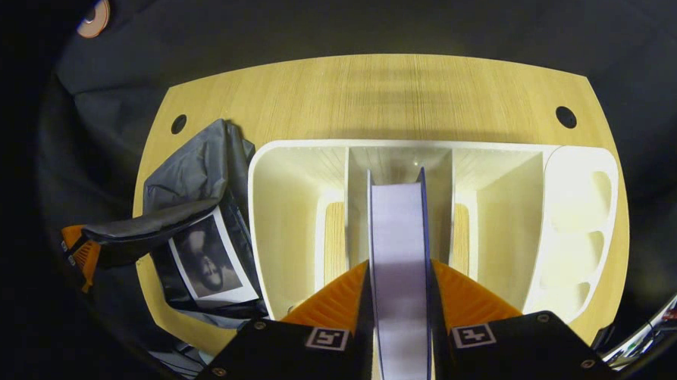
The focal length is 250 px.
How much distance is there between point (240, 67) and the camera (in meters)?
0.487

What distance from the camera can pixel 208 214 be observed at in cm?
37.0

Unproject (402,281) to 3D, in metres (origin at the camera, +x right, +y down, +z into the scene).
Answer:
(0.031, 0.055, 0.114)

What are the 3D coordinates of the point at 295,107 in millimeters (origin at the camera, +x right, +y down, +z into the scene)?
(-88, -173, 435)

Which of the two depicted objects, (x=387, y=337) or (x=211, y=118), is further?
(x=211, y=118)

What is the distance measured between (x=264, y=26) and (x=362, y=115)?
0.281 metres

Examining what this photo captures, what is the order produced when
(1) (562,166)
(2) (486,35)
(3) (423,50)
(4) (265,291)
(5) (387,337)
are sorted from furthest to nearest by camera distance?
(3) (423,50), (2) (486,35), (4) (265,291), (1) (562,166), (5) (387,337)

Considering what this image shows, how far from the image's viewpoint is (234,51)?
418 mm

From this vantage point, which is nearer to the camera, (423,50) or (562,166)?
(562,166)

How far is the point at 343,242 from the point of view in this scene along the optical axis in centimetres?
34.0

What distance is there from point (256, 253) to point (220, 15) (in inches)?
17.49

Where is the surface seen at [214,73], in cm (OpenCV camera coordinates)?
(-33.8, -31.4, 49.5)

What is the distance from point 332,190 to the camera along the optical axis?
0.338m

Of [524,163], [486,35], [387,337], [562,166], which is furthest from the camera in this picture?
[486,35]

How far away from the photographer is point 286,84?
1.504 ft

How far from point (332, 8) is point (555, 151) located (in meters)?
0.389

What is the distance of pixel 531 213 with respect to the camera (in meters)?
0.164

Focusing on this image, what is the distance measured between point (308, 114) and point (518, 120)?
0.391 metres

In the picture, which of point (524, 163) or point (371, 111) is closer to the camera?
point (524, 163)

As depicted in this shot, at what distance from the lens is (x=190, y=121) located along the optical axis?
0.503 meters

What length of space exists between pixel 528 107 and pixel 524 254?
13.67 inches

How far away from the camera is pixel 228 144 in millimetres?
408

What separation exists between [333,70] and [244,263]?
436 mm
